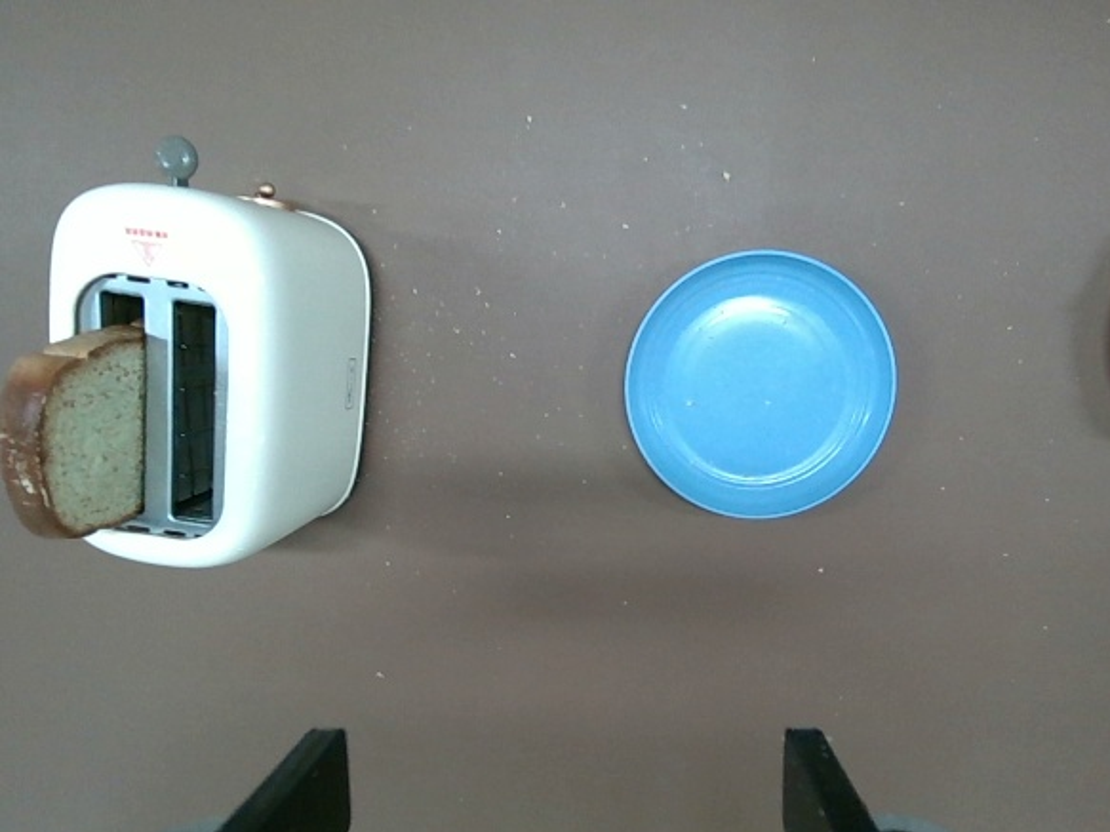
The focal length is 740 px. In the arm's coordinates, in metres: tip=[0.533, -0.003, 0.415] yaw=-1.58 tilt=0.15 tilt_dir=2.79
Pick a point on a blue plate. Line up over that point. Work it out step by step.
Blue plate: at (758, 366)
Where the gripper would land: (628, 425)
Error right in the image ≈ 0.099 m
Error up in the image ≈ 0.041 m
Image right, in the arm's axes = (cos(yaw), sin(yaw)) = (cos(-1.58), sin(-1.58)) = (-0.009, -1.000)
Image up, in the arm's axes = (-sin(yaw), cos(yaw)) = (1.000, -0.009)
Move = error right × image right + error up × image up = 0.099 × (-0.009, -1.000) + 0.041 × (1.000, -0.009) = (0.040, -0.099) m
New position = tip + move = (0.533, -0.003) + (0.040, -0.099) = (0.573, -0.102) m
Distance to move = √(0.040² + (-0.099)²) = 0.107 m
Lined up before the move (within 0.02 m)? 0.107 ≥ 0.02, so no
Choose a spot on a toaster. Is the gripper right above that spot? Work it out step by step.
Toaster: at (248, 290)
Where the gripper would land: (628, 425)
Error right in the image ≈ -0.206 m
Error up in the image ≈ 0.104 m
Image right, in the arm's axes = (cos(yaw), sin(yaw)) = (cos(-1.58), sin(-1.58)) = (-0.009, -1.000)
Image up, in the arm's axes = (-sin(yaw), cos(yaw)) = (1.000, -0.009)
Move = error right × image right + error up × image up = -0.206 × (-0.009, -1.000) + 0.104 × (1.000, -0.009) = (0.106, 0.205) m
New position = tip + move = (0.533, -0.003) + (0.106, 0.205) = (0.639, 0.202) m
Distance to move = √(0.106² + 0.205²) = 0.231 m
Lined up (within 0.02 m)? 0.231 ≥ 0.02, so no
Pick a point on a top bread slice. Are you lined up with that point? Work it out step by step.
Top bread slice: at (73, 395)
Where the gripper would land: (628, 425)
Error right in the image ≈ -0.274 m
Error up in the image ≈ 0.053 m
Image right, in the arm's axes = (cos(yaw), sin(yaw)) = (cos(-1.58), sin(-1.58)) = (-0.009, -1.000)
Image up, in the arm's axes = (-sin(yaw), cos(yaw)) = (1.000, -0.009)
Move = error right × image right + error up × image up = -0.274 × (-0.009, -1.000) + 0.053 × (1.000, -0.009) = (0.055, 0.274) m
New position = tip + move = (0.533, -0.003) + (0.055, 0.274) = (0.588, 0.271) m
Distance to move = √(0.055² + 0.274²) = 0.279 m
Lined up (within 0.02 m)? 0.279 ≥ 0.02, so no
